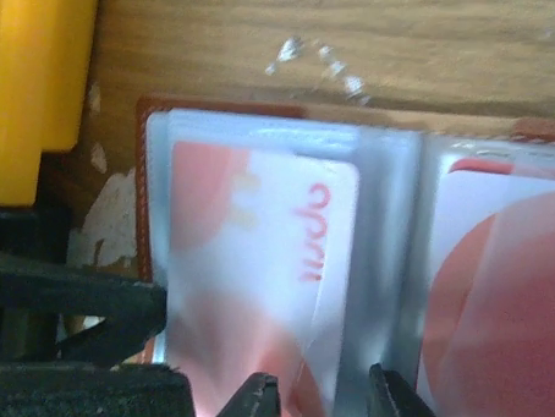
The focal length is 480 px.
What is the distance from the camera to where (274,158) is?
0.10 metres

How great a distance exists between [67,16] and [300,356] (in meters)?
0.11

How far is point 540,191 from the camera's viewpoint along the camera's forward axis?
69 millimetres

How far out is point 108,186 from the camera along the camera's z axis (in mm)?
161

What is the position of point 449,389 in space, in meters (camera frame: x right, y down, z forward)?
(0.029, 0.031, 0.078)

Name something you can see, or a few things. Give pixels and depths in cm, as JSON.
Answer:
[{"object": "yellow bin", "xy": [15, 49], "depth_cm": 12.4}]

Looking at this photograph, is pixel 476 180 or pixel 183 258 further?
pixel 183 258

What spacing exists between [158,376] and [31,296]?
4.6 cm

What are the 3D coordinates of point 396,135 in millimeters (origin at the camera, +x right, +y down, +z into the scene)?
(21, -13, 85)

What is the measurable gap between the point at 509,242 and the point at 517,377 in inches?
0.84

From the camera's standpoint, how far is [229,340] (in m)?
0.11

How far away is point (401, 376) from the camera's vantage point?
0.09m

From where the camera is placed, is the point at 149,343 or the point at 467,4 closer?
the point at 467,4

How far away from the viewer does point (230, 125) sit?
107 millimetres

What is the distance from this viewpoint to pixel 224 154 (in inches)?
4.20

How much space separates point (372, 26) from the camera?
9.6cm

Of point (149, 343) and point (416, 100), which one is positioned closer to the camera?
point (416, 100)

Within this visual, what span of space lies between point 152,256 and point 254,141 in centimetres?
5.1
